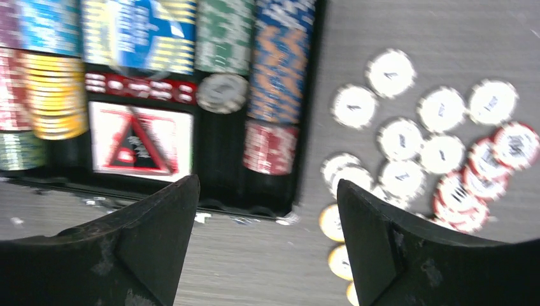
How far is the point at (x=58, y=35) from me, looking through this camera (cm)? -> 21.4 centimeters
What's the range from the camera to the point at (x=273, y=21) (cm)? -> 19.3 centimeters
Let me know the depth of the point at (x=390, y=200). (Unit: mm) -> 261 millimeters
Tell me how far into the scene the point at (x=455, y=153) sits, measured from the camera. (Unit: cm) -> 24.7 centimeters
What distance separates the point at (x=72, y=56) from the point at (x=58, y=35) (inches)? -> 0.7 inches
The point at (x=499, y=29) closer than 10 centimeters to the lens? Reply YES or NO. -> NO
